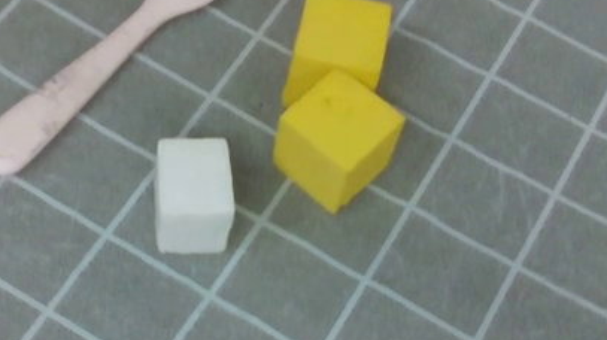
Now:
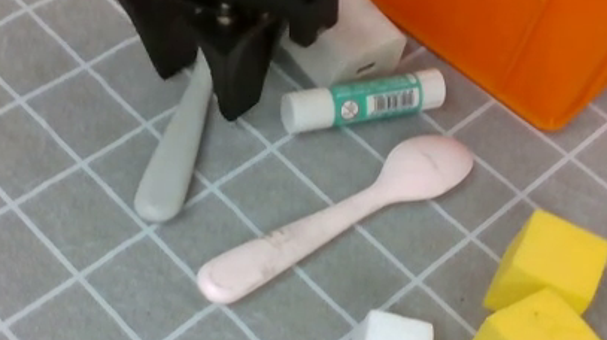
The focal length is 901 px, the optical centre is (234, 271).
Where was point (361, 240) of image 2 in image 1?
[144, 69]
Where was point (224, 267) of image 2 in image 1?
[1, 135]
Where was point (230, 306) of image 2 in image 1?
[19, 175]
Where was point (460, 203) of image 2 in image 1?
[239, 2]
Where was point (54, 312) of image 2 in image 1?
out of view
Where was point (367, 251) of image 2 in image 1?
[153, 78]
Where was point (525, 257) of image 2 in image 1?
[305, 43]
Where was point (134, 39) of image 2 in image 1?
out of view
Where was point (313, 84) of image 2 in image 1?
out of view
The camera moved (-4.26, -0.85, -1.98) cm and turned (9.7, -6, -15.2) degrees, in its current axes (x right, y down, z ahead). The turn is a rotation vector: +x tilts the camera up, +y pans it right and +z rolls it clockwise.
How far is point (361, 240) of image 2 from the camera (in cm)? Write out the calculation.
Match in image 1: (144, 69)
Lens distortion: small
Corrected for the turn = (144, 69) rotated by (-9.7, 6, 15.2) degrees = (274, 220)
Disparity in x = 274 - 361 = -87 px
Pixels from centre = 274 - 234 = 40 px
Depth = (focal length × move right - pixels from centre × move ahead) / disparity = (901 × (-4.26) - 40 × (-1.98)) / (-87) = (-3838.26 - (-79.2)) / (-87) = -3759.06 / (-87) = 43.2 cm
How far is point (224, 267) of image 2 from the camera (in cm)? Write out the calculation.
Match in image 1: (1, 135)
Lens distortion: small
Corrected for the turn = (1, 135) rotated by (-9.7, 6, 15.2) degrees = (124, 246)
Disparity in x = 124 - 224 = -100 px
Pixels from centre = 124 - 234 = -110 px
Depth = (focal length × move right - pixels from centre × move ahead) / disparity = (901 × (-4.26) - (-110) × (-1.98)) / (-100) = (-3838.26 - 217.8) / (-100) = -4056.06 / (-100) = 40.6 cm
